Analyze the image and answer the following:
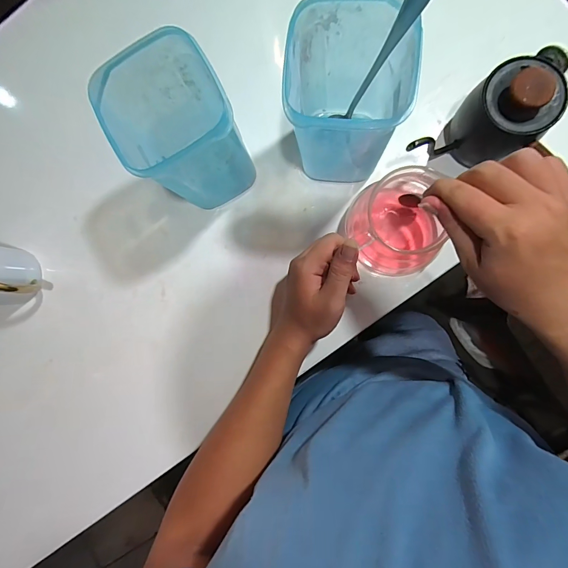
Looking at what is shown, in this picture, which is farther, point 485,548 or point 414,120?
point 414,120

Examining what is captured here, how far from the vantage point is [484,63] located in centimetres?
37.7

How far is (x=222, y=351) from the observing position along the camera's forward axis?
405mm

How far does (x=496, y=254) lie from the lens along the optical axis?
0.739 feet

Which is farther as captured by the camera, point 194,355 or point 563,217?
point 194,355

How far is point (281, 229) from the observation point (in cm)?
40.0

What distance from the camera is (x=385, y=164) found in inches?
15.20

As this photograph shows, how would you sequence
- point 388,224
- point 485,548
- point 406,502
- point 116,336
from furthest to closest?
point 116,336 > point 388,224 > point 406,502 > point 485,548

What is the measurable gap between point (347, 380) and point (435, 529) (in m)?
0.212

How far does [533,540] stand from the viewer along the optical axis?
0.534 ft

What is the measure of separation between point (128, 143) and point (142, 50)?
0.073m

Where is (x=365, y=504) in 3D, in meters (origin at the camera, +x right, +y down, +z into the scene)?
(0.049, 0.133, 0.204)

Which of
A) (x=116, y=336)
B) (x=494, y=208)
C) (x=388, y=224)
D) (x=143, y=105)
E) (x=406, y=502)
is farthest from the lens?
(x=116, y=336)

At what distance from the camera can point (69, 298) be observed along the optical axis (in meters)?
0.429

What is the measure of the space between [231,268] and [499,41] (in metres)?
0.392

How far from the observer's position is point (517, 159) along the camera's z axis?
0.747 feet

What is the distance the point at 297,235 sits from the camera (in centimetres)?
40.0

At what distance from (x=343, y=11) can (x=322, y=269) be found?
208 mm

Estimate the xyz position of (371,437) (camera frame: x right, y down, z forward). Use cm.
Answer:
(6.9, 12.2, 26.9)

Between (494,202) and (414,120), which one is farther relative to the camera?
(414,120)

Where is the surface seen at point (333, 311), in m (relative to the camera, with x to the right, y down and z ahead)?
(0.046, 0.026, 0.317)

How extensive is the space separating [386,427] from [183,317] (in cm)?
25.7

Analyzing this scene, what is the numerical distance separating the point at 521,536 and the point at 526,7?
490 mm
